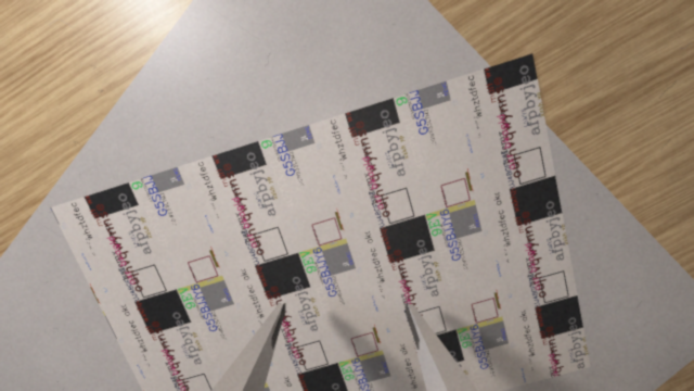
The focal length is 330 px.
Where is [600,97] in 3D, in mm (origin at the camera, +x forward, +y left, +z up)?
(193, -148, 57)

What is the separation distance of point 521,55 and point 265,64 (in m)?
0.145

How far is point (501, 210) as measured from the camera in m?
0.203

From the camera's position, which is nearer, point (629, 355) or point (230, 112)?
point (230, 112)

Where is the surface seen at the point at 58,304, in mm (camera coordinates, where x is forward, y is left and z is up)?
(212, 186, -70)

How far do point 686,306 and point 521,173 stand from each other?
14.9 cm

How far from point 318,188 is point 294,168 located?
0.018 meters

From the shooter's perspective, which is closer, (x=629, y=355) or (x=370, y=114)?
(x=370, y=114)

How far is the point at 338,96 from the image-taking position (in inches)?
7.43

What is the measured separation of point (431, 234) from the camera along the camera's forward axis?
0.674ft

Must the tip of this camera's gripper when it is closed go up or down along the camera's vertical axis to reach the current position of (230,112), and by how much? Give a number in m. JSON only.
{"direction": "up", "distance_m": 0.108}

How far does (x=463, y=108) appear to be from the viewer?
7.50 inches

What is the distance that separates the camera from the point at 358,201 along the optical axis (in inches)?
7.91

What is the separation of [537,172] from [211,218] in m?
0.199

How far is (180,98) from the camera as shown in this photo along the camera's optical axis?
0.617 ft

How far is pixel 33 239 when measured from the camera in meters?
0.204

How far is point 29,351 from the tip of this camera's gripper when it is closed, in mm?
218

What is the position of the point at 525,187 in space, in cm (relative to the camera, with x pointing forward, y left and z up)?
(20.0, -10.8, 0.5)

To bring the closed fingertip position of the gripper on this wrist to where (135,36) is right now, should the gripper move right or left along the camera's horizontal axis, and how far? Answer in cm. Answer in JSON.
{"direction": "left", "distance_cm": 11.7}

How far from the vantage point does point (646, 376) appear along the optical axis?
0.228 metres

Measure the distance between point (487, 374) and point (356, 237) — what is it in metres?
0.133

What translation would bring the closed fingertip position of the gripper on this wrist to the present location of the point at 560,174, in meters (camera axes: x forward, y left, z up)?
(0.021, -0.129, 0.073)

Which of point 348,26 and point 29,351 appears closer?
point 348,26

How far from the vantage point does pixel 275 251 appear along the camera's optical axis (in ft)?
0.678

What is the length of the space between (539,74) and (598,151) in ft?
0.196
